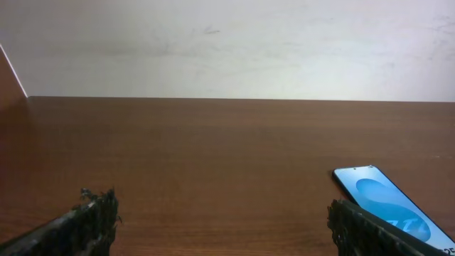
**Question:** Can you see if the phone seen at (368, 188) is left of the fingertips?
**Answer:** no

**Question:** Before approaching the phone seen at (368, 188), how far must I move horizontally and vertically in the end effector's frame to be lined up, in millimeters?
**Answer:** The alignment correction needed for the phone seen at (368, 188) in the gripper's frame is 206 millimeters to the right and 154 millimeters down.

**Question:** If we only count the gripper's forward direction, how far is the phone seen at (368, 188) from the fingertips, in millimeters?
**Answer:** The forward offset of the phone seen at (368, 188) from the gripper's fingertips along the gripper's axis is 193 millimeters.

